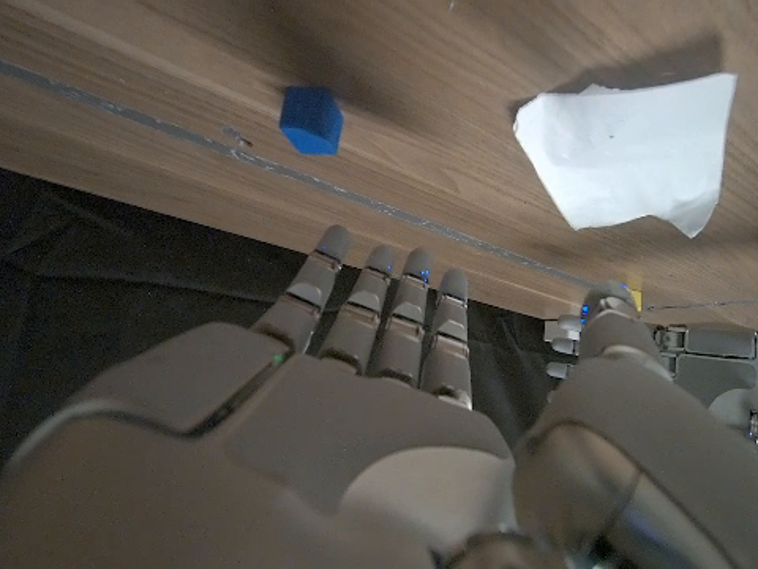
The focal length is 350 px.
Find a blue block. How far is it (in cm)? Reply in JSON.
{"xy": [313, 117], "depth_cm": 19.8}
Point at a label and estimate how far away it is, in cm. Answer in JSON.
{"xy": [632, 149], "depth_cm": 20.4}
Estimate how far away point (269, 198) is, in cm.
37.0
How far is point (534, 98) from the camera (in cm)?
18.6
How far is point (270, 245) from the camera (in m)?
0.553
